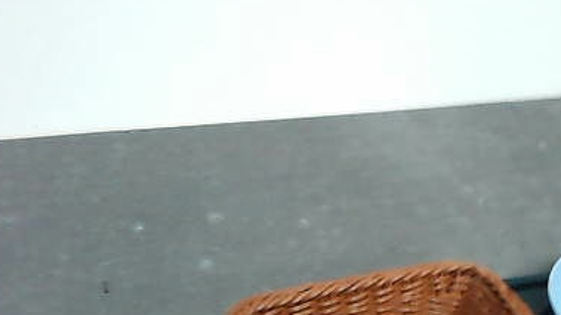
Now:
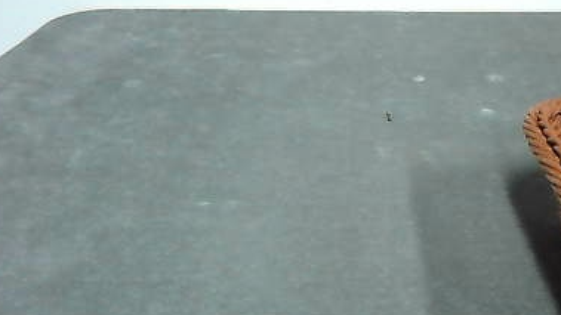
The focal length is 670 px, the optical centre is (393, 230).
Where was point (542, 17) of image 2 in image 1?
[262, 127]
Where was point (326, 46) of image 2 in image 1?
[36, 190]
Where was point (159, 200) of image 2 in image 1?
out of view
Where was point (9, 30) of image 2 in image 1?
out of view
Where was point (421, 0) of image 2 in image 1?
[139, 118]
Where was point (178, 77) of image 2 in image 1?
out of view
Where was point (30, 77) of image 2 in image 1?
out of view
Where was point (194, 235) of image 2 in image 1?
out of view
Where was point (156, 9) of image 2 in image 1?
out of view
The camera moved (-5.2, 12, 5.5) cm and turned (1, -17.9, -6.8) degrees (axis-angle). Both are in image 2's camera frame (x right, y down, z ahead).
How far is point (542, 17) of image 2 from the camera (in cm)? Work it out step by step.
In image 1: (262, 127)
Lens distortion: small
With the camera's turn undone = (262, 127) rotated by (-1, 17.9, 6.8) degrees = (485, 138)
Disparity in y = 138 - 17 = 121 px
Pixels from centre = 138 - 230 = -92 px
Depth = (focal length * move down - pixels from centre * move ahead) / disparity = (670 * 12 - (-92) * 5.5) / 121 = (8040 - (-506)) / 121 = 8546 / 121 = 70.6 cm
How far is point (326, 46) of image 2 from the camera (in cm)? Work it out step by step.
In image 1: (36, 190)
Lens distortion: small
With the camera's turn undone = (36, 190) rotated by (-1, 17.9, 6.8) degrees = (278, 179)
Disparity in y = 179 - 46 = 133 px
Pixels from centre = 179 - 230 = -51 px
Depth = (focal length * move down - pixels from centre * move ahead) / disparity = (670 * 12 - (-51) * 5.5) / 133 = (8040 - (-280.5)) / 133 = 8320.5 / 133 = 62.6 cm
